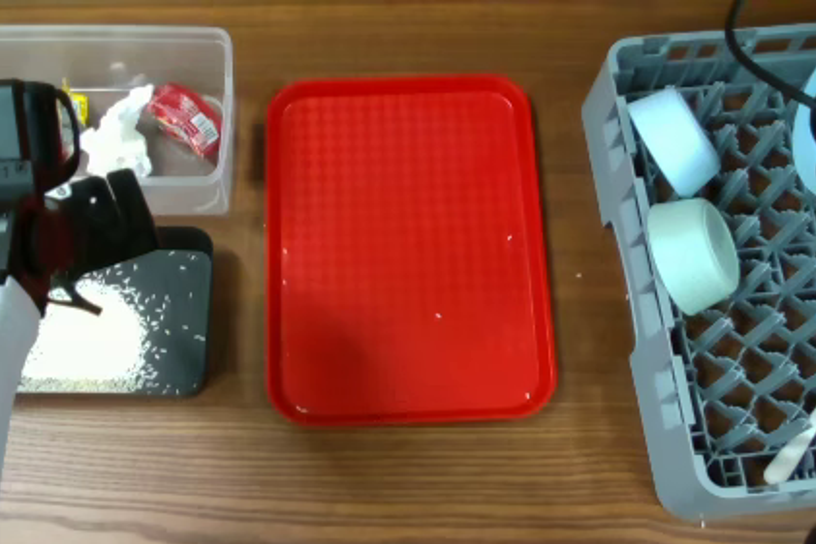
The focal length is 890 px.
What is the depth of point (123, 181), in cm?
69.3
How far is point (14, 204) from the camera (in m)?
0.491
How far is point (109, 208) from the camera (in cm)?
66.8
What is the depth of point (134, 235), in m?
0.694
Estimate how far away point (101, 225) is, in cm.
66.9
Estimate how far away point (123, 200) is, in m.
0.689
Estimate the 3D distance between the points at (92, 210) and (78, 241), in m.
0.058
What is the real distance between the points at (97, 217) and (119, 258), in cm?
3.4
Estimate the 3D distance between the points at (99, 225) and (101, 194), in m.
0.023
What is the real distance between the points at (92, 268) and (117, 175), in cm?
7.8
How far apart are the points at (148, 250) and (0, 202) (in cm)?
20.6
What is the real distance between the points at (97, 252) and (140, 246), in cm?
3.6
